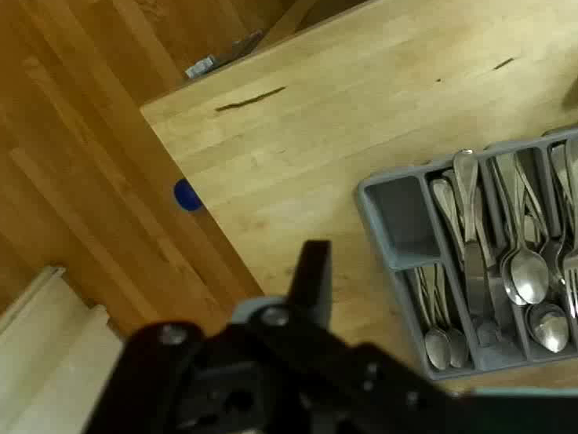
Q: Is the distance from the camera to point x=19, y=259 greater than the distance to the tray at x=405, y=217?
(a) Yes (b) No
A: (a) Yes
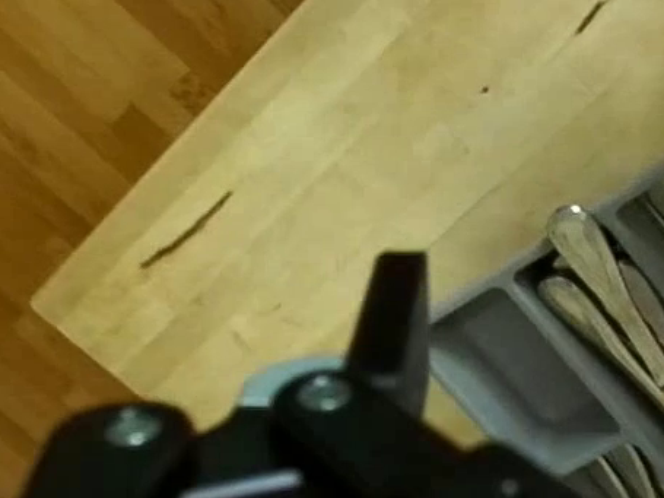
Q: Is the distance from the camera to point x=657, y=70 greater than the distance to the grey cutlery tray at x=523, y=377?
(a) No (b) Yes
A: (a) No
